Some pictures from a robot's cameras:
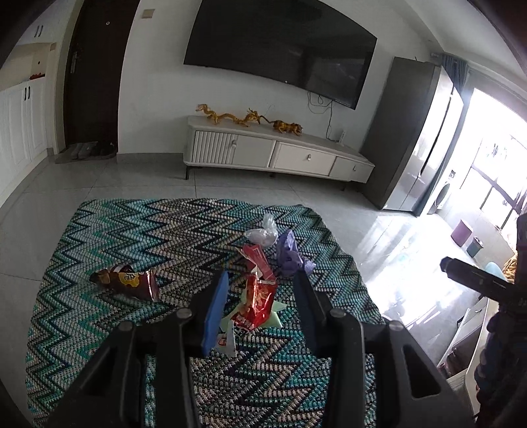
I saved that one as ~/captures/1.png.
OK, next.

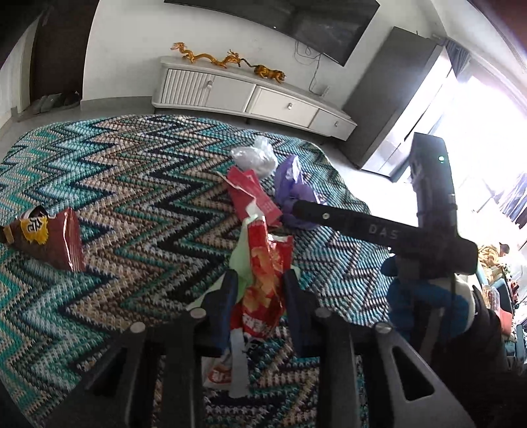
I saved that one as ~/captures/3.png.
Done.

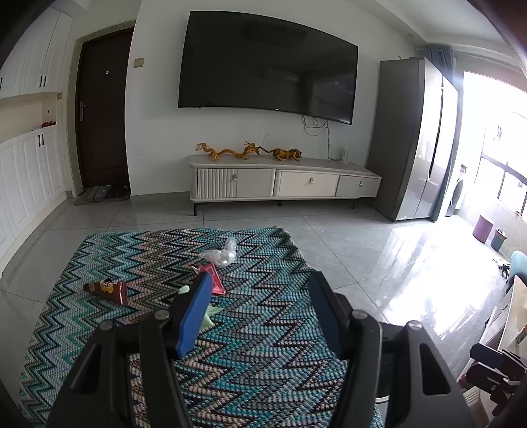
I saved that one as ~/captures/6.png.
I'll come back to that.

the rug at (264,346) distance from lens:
26cm
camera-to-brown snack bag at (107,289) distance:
26cm
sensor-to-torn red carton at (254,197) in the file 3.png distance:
18cm
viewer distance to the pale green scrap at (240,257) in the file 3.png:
12cm
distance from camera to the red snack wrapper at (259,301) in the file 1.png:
23cm
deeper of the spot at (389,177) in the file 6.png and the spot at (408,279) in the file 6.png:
the spot at (389,177) in the file 6.png
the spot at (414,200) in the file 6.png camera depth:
167cm
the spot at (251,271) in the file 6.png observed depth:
40cm
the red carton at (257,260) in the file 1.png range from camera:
31cm
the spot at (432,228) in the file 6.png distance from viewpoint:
175cm
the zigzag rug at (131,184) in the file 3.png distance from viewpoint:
16cm
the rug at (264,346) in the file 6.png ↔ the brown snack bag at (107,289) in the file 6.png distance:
28cm
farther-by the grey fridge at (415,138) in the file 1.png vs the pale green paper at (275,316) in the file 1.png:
113cm
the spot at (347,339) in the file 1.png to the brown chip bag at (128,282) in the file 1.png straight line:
25cm
